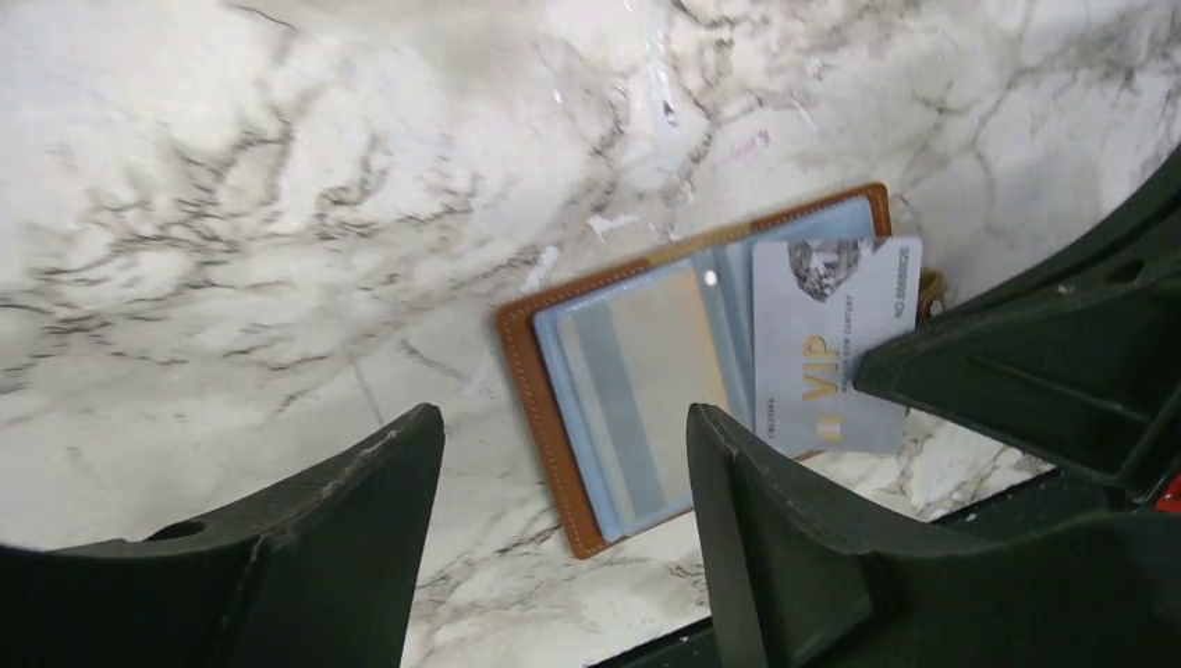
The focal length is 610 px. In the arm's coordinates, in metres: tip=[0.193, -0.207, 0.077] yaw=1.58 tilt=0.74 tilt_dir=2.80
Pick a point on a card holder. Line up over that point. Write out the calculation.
Card holder: pixel (626, 341)
Where the gripper would land: (518, 364)
Offset right in the image ≈ 0.040 m
Offset up in the image ≈ 0.005 m
Image right, in the arm's axes = (cos(yaw), sin(yaw)) = (cos(1.58), sin(1.58)) = (-0.009, 1.000)
Image up, in the arm's axes = (-sin(yaw), cos(yaw)) = (-1.000, -0.009)
Move = offset right × image right + offset up × image up = 0.040 × (-0.009, 1.000) + 0.005 × (-1.000, -0.009) = (-0.005, 0.040) m
New position = tip + move = (0.193, -0.207) + (-0.005, 0.040) = (0.188, -0.167) m
Distance to move = √((-0.005)² + 0.040²) = 0.040 m
Already lined up (within 0.02 m)? 0.040 ≥ 0.02, so no
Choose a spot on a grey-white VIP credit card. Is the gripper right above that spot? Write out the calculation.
Grey-white VIP credit card: pixel (834, 285)
Where the gripper would land: (518, 364)
Offset right in the image ≈ 0.111 m
Offset up in the image ≈ 0.025 m
Image right, in the arm's axes = (cos(yaw), sin(yaw)) = (cos(1.58), sin(1.58)) = (-0.009, 1.000)
Image up, in the arm's axes = (-sin(yaw), cos(yaw)) = (-1.000, -0.009)
Move = offset right × image right + offset up × image up = 0.111 × (-0.009, 1.000) + 0.025 × (-1.000, -0.009) = (-0.026, 0.111) m
New position = tip + move = (0.193, -0.207) + (-0.026, 0.111) = (0.167, -0.096) m
Distance to move = √((-0.026)² + 0.111²) = 0.114 m
Lined up (within 0.02 m)? 0.114 ≥ 0.02, so no
